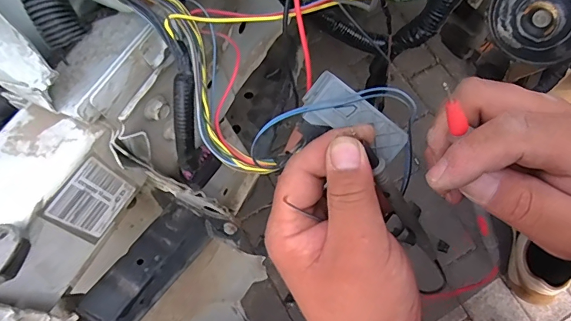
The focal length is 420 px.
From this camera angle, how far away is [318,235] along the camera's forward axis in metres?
0.24

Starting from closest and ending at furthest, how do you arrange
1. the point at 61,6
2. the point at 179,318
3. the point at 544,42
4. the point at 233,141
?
the point at 61,6 < the point at 544,42 < the point at 233,141 < the point at 179,318

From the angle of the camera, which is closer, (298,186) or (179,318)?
(298,186)

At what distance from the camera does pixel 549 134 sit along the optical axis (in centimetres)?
18.9

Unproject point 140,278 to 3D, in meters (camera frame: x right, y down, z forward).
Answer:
(-0.164, 0.137, 0.516)

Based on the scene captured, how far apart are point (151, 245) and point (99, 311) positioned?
0.09m

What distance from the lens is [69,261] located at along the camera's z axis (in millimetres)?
361

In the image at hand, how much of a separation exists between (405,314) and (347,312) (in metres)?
0.03

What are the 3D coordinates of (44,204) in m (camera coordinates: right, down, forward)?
(-0.161, 0.030, 0.309)

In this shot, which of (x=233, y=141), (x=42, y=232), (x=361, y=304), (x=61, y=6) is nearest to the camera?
(x=361, y=304)

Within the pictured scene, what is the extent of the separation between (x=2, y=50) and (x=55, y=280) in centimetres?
17.6

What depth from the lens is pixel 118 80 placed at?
303 mm

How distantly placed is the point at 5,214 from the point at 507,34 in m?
0.37

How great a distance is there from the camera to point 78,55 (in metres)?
0.34

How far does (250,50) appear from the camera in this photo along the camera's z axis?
45.1cm

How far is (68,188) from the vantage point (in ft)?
1.05

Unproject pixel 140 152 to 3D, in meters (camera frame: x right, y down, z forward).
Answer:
(-0.113, -0.007, 0.350)

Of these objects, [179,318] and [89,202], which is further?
[179,318]

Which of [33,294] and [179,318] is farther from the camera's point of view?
[179,318]

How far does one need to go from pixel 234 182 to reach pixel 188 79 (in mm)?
285

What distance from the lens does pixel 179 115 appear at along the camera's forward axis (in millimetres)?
295

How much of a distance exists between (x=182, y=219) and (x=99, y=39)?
27.7 centimetres

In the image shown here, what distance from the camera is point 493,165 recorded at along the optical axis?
0.642ft
